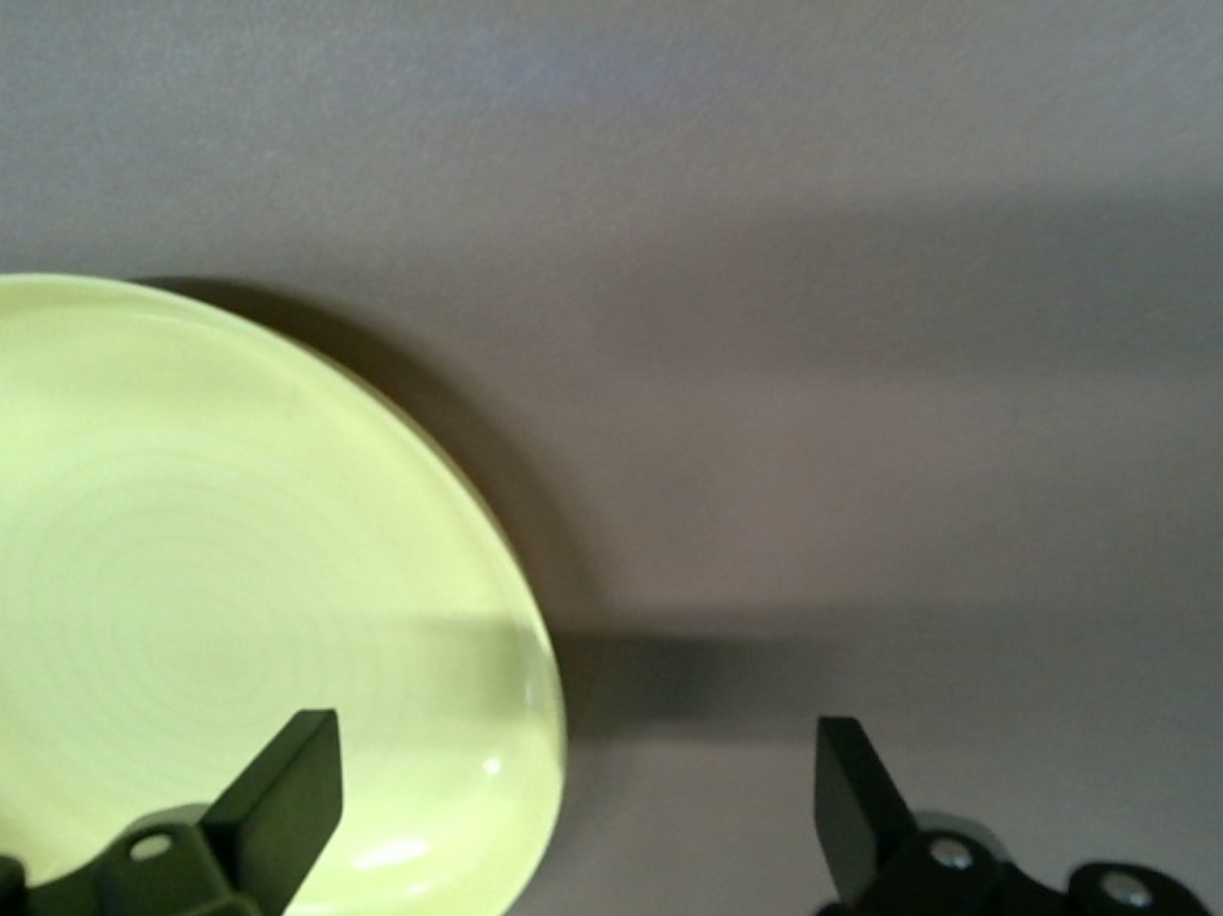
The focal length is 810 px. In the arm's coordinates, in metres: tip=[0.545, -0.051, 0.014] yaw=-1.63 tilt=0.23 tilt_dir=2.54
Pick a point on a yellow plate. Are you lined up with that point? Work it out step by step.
Yellow plate: at (220, 543)
Going straight down, the gripper lands at: (600, 681)
Gap right in the picture: about -0.083 m
Gap up in the picture: about 0.032 m
Picture right, in the arm's axes = (cos(yaw), sin(yaw)) = (cos(-1.63), sin(-1.63)) = (-0.059, -0.998)
Picture up, in the arm's axes = (-sin(yaw), cos(yaw)) = (0.998, -0.059)
Move = gap right * picture right + gap up * picture up = -0.083 * (-0.059, -0.998) + 0.032 * (0.998, -0.059) = (0.037, 0.081) m
New position = tip + move = (0.545, -0.051) + (0.037, 0.081) = (0.582, 0.030) m
Length of the move = sqrt(0.037^2 + 0.081^2) = 0.089 m
Lined up (within 0.02 m)? 0.089 >= 0.02, so no
